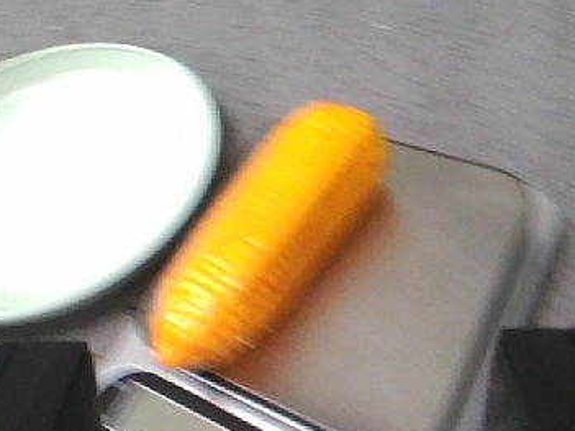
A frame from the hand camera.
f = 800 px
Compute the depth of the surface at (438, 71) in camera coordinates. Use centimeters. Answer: 46 centimeters
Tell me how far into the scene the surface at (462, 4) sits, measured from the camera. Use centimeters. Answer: 50 centimeters
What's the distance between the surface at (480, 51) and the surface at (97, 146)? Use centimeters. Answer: 23 centimeters
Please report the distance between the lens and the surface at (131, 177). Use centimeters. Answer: 44 centimeters
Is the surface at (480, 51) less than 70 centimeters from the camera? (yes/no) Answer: yes
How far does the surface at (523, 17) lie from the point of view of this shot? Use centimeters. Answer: 48 centimeters
